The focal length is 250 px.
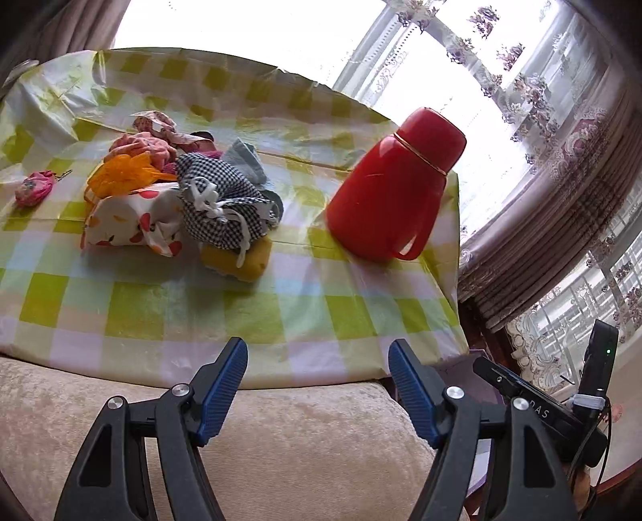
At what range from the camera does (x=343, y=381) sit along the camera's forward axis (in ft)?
0.750

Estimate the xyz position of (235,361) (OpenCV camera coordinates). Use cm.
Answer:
(-3.5, 3.7, 10.0)

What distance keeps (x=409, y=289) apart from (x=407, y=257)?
84 millimetres

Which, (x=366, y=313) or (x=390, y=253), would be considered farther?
(x=390, y=253)

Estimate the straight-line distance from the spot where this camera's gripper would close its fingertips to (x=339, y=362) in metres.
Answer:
0.120

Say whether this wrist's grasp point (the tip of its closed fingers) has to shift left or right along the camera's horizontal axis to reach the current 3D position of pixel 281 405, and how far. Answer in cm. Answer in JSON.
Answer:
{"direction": "left", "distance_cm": 2.4}

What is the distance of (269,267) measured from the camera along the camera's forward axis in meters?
0.271

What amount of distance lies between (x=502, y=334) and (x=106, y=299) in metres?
2.297

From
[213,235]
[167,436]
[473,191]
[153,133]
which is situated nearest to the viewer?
[167,436]

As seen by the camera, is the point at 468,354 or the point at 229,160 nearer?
the point at 229,160

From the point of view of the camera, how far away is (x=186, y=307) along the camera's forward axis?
199mm

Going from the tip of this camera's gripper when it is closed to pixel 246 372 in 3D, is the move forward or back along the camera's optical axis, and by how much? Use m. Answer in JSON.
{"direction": "forward", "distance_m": 0.060}

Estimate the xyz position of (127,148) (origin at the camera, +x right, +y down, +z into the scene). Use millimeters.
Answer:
(-230, -157, 205)

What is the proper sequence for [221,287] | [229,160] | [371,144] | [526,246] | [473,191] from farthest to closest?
[526,246]
[473,191]
[371,144]
[229,160]
[221,287]

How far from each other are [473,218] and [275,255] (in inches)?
50.81

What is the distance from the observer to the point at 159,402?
0.063 m

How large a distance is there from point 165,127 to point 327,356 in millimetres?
415

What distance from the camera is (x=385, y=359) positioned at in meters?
0.263

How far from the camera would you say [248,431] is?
4.89 inches

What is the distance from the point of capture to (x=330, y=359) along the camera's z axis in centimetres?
23.4

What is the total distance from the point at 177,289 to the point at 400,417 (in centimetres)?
23.4

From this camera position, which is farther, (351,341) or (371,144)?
(371,144)

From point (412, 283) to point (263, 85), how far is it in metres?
0.543

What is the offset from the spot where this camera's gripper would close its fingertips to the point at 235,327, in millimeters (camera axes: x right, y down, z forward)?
(-72, 11, 81)

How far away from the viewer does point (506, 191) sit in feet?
3.131

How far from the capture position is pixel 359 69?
0.531 metres

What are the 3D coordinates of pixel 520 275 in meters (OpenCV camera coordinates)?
(1.464, -0.012, 1.332)
